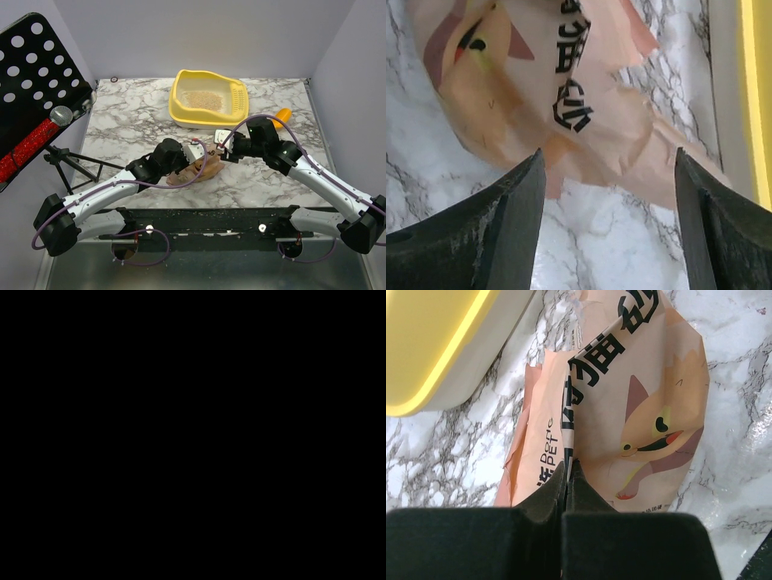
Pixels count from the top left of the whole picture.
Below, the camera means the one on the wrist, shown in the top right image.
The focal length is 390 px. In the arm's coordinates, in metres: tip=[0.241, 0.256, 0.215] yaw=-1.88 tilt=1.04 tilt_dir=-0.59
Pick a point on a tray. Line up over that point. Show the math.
Tray: at (744, 62)
Spot straight below the gripper: (515, 159)
Offset right in the image ≈ 0.177 m
Offset up in the image ≈ 0.082 m
Image right, in the arm's axes = (cos(yaw), sin(yaw)) = (cos(-1.88), sin(-1.88)) = (-0.304, -0.953)
Image up, in the arm's axes = (-sin(yaw), cos(yaw)) = (0.953, -0.304)
Move = offset right × image right + offset up × image up = 0.177 × (-0.304, -0.953) + 0.082 × (0.953, -0.304) = (0.024, -0.194) m
New position = tip + move = (0.241, 0.256) + (0.024, -0.194) = (0.265, 0.062) m
Length of the move = √(0.024² + (-0.194)²) = 0.195 m
Lined up already (within 0.02 m)? 0.195 ≥ 0.02, so no
